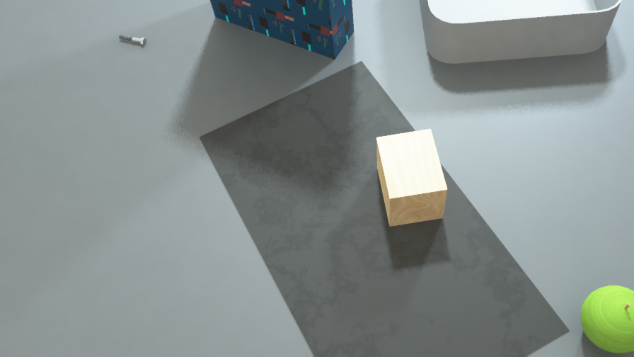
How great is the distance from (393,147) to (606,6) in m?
0.375

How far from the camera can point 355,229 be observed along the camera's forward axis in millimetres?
742

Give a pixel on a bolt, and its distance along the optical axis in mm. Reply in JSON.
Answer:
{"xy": [134, 39], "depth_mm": 928}

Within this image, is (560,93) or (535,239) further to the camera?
(560,93)

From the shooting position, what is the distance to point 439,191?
0.684m

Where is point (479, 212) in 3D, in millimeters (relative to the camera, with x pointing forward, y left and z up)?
(739, -187, -39)

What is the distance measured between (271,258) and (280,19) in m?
0.336

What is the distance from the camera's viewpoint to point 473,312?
0.677m

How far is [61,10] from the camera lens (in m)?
0.985

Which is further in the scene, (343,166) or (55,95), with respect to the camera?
(55,95)

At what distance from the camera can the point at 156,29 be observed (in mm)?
945

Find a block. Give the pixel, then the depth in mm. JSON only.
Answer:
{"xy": [411, 177], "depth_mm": 695}

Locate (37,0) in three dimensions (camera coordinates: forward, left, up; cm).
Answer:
(100.3, 43.7, 27.9)

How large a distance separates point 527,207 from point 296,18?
38.2cm

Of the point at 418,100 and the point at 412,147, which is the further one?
the point at 418,100

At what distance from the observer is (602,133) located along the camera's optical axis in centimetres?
77.8

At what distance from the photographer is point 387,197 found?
2.324ft

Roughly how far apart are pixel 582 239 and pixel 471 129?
0.187 meters

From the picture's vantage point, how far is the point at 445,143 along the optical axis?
79.2cm
